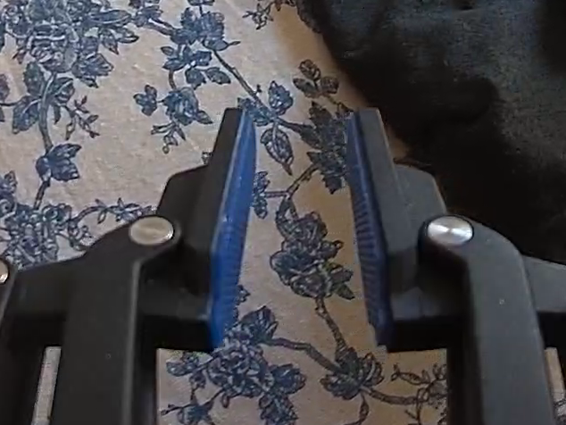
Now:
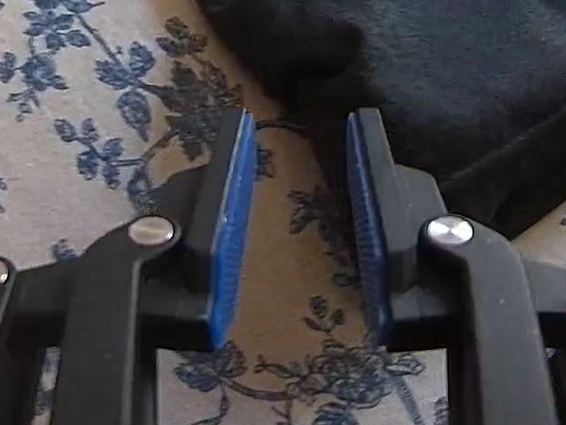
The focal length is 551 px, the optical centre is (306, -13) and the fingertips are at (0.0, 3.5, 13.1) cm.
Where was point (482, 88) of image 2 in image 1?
out of view
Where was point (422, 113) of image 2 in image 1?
[541, 160]
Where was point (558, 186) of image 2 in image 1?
out of view
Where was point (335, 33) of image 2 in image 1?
[470, 86]
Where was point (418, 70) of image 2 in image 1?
[533, 121]
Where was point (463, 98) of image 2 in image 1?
out of view
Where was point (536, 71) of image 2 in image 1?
out of view
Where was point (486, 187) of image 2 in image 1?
out of view
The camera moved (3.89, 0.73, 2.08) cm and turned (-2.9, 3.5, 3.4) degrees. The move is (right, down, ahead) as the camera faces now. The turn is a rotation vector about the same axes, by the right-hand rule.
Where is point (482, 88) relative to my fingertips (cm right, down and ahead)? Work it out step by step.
In image 1: out of view, so can't triangulate
Estimated depth ≈ 16.7 cm
Right of the camera ≈ 5.6 cm
Down from the camera ≈ 3.2 cm
From the fingertips = (right, down, depth) - fingertips = (5.6, 3.2, 16.7) - (0.0, 3.5, 13.1) = (5.6, -0.3, 3.6) cm
Is that point where the fingertips would close? no
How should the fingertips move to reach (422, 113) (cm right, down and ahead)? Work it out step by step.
In image 1: (541, 160)
Lens distortion: too large to triangulate
Estimated depth ≈ 15.4 cm
Right of the camera ≈ 3.4 cm
Down from the camera ≈ 3.7 cm
From the fingertips = (right, down, depth) - fingertips = (3.4, 3.7, 15.4) - (0.0, 3.5, 13.1) = (3.4, 0.2, 2.3) cm
Is that point where the fingertips would close? no
